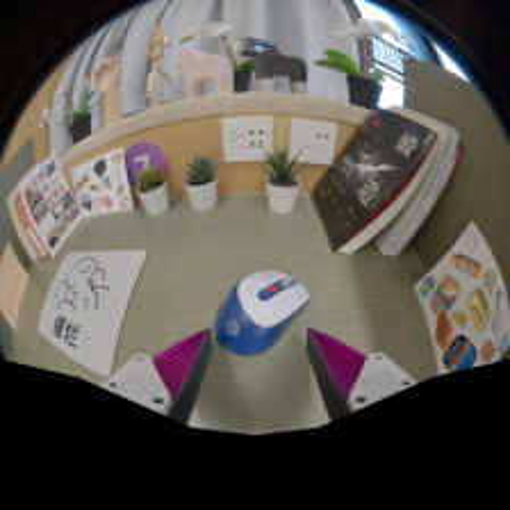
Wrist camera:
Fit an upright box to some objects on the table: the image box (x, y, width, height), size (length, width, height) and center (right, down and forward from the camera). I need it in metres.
blue and white mouse: [216, 271, 94, 84]; [0.099, 0.061, 0.042]; [0.007, 0.059, 0.199] m

